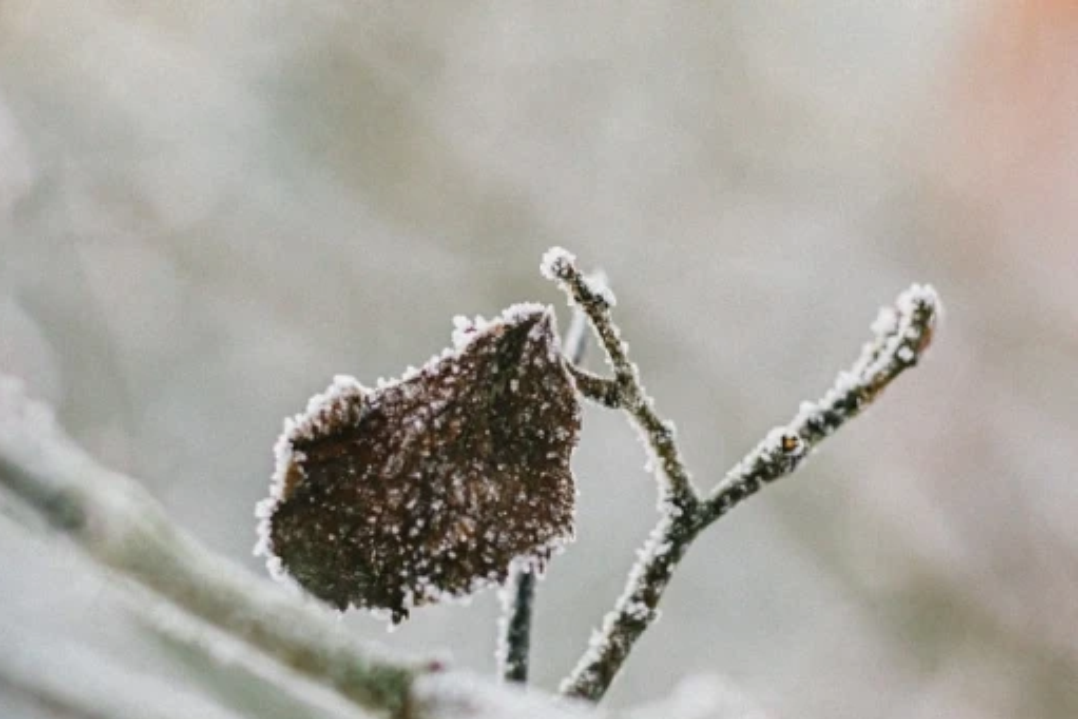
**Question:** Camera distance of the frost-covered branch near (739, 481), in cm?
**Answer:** 15.8 cm.

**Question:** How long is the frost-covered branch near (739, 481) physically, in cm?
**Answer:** 4.8 cm.

